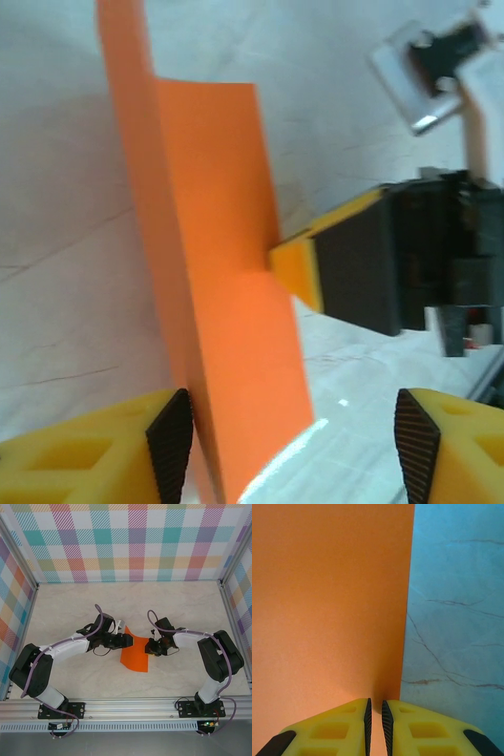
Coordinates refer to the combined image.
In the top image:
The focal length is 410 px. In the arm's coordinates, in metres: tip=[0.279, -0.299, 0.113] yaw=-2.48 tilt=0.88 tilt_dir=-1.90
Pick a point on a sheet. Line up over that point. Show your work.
Sheet: pixel (211, 263)
Spot straight below the gripper: (116, 342)
Error right in the picture ≈ 0.038 m
Error up in the picture ≈ 0.030 m
Picture right, in the arm's axes = (cos(yaw), sin(yaw)) = (cos(-2.48), sin(-2.48)) = (-0.789, -0.614)
Picture up, in the arm's axes = (-sin(yaw), cos(yaw)) = (0.614, -0.789)
Move = error right · picture right + error up · picture up = 0.038 · (-0.789, -0.614) + 0.030 · (0.614, -0.789) = (-0.012, -0.047) m
New position = tip + move = (0.279, -0.299) + (-0.012, -0.047) = (0.267, -0.346) m
Length of the move = √((-0.012)² + (-0.047)²) = 0.049 m
Lined up before moving (within 0.02 m)? 0.049 ≥ 0.02, so no
